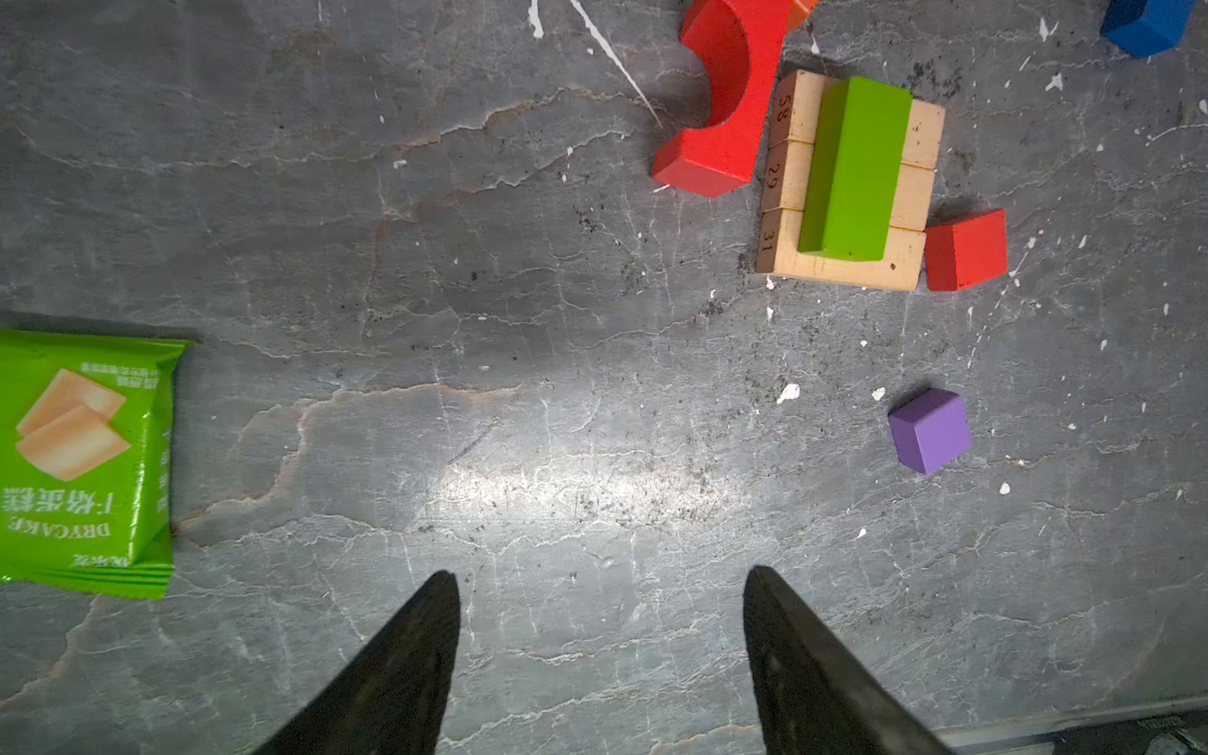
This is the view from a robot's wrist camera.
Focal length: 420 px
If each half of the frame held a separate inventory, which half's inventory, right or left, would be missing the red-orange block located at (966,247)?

Left.

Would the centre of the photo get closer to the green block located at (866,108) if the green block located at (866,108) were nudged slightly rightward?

No.

